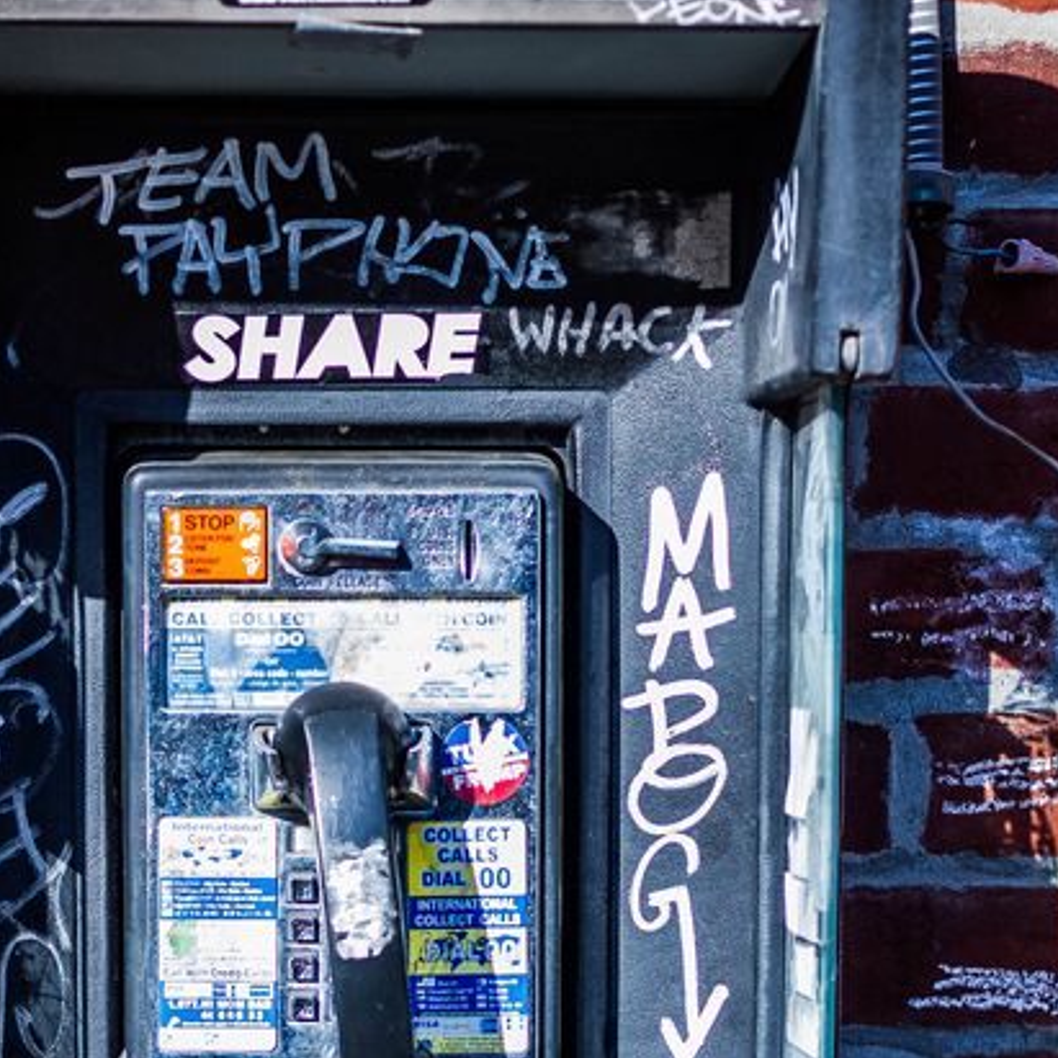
What is the real-world size of the instruction placard at (343, 649) at its longest?

0.15 meters

How far apart are the payphone enclosure at (585, 608) and the instruction placard at (343, 649) in real space, point to point?

0.12 meters

